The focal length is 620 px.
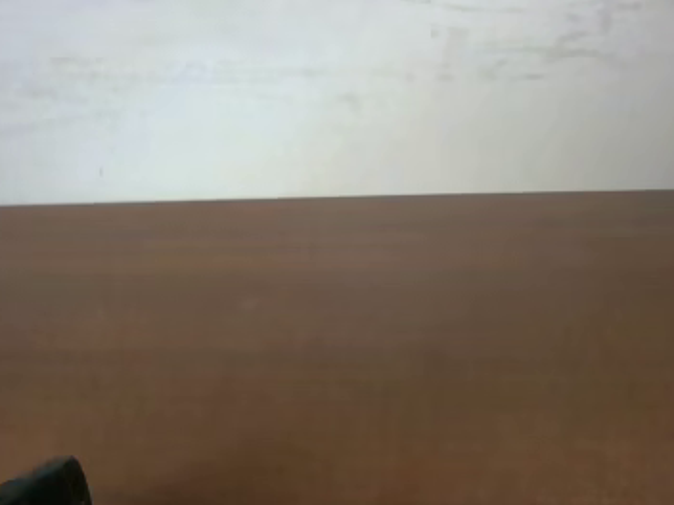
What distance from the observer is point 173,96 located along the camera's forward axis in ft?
2.019

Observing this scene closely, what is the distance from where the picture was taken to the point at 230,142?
2.063ft

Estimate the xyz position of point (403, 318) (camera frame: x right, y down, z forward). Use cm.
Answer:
(4.8, 4.7, 43.8)

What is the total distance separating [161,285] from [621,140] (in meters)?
0.433

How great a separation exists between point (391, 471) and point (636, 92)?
1.399 ft

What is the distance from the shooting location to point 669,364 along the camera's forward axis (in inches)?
14.29

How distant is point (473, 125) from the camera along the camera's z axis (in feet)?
1.919

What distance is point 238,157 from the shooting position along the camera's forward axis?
63.5cm

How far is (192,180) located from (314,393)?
346 millimetres

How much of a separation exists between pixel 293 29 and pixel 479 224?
242 mm

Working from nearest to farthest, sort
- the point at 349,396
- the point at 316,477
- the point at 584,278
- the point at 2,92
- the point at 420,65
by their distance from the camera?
the point at 316,477, the point at 349,396, the point at 584,278, the point at 420,65, the point at 2,92

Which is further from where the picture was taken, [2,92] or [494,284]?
[2,92]

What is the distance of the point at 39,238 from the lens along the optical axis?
2.029 ft

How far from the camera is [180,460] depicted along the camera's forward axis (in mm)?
340

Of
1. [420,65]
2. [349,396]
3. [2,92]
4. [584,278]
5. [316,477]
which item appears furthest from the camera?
[2,92]

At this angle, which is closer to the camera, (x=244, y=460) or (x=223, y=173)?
(x=244, y=460)

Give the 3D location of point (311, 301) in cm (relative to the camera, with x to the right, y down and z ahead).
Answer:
(-1.8, 3.7, 46.8)

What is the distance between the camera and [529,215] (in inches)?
22.19

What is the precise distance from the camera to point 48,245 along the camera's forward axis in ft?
1.965

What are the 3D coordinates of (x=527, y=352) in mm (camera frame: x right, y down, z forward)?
(122, 64, 388)

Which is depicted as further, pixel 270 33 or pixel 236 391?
pixel 270 33

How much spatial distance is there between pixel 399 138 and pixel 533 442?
35.5cm
